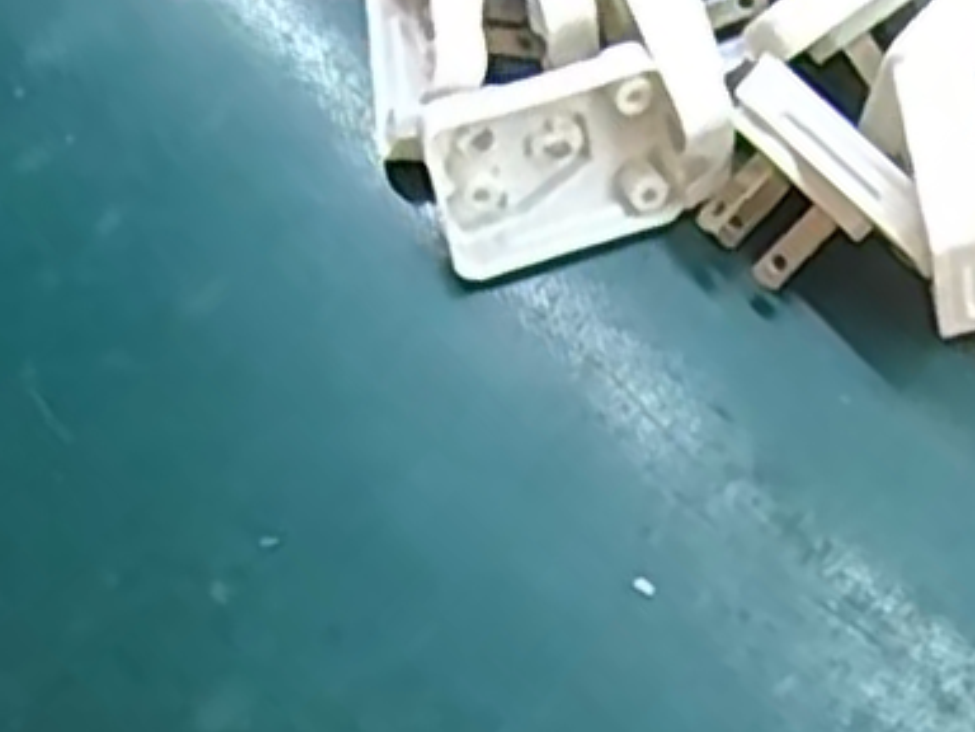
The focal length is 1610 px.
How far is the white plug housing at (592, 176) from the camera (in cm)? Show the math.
Endpoints: (441, 234), (726, 150)
Real span ~ 5.8 cm
Apparent span = sqrt((726 - 441)**2 + (234 - 150)**2) = 297 px
Depth = focal length * real span / apparent span = 1610 * 5.8 / 297 = 31.4 cm
